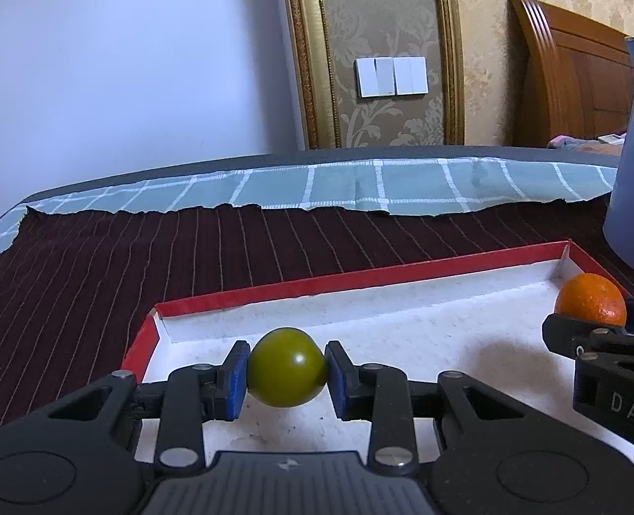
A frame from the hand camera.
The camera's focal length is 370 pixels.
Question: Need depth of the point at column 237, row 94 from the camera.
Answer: 76.8 centimeters

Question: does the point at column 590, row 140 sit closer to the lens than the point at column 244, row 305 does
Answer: Nope

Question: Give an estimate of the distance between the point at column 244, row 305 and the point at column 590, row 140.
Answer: 113.0 centimeters

